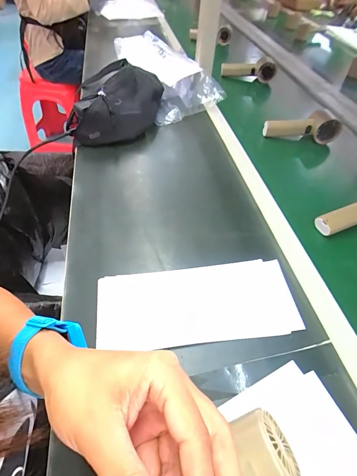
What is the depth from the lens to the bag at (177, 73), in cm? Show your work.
Edges: (146, 31), (194, 114)
Actual size parallel to the image plane ≈ 25.3 cm
Size in the image = √((194 − 146)² + (114 − 31)²) = 96 px
Focal length ≈ 280 px
Depth = focal length × actual size / size in the image = 280 × 25.3 / 96 = 73.8 cm
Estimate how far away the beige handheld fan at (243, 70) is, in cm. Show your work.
Edges: (222, 63), (276, 72)
Actual size parallel to the image plane ≈ 16.8 cm
Size in the image = √((276 − 222)² + (72 − 63)²) = 55 px
Depth = focal length × actual size / size in the image = 280 × 16.8 / 55 = 85.5 cm
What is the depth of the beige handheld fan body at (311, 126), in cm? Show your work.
Edges: (265, 121), (340, 131)
Actual size parallel to the image plane ≈ 17.1 cm
Size in the image = √((340 − 265)² + (131 − 121)²) = 76 px
Depth = focal length × actual size / size in the image = 280 × 17.1 / 76 = 63.0 cm
